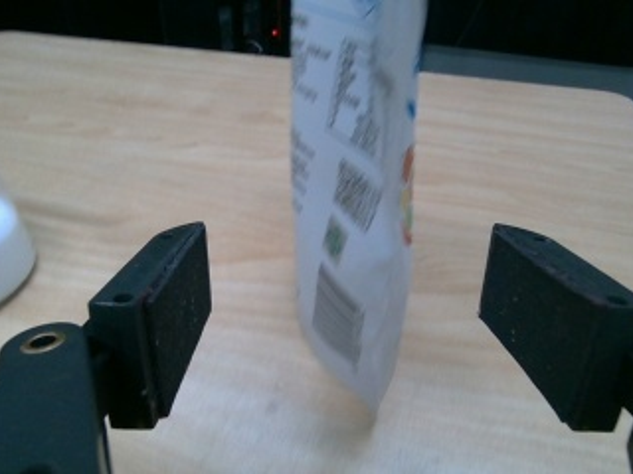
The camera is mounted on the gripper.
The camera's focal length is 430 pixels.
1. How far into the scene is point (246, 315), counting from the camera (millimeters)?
190 mm
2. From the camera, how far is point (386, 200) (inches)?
4.6 in
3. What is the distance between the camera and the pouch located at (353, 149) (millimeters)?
123 mm
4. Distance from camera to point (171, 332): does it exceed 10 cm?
nope
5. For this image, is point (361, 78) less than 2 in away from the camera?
nope
